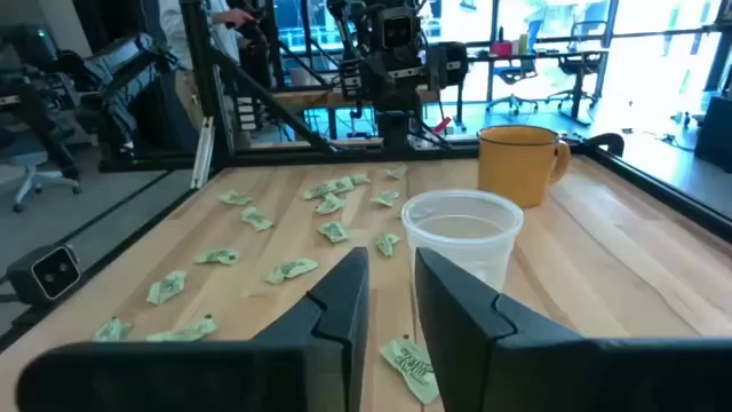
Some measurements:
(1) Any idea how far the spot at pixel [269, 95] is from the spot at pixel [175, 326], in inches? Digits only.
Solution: 20.3
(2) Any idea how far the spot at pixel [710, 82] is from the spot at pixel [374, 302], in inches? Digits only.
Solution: 196.2
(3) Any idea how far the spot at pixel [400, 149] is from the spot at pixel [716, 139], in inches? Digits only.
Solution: 135.3
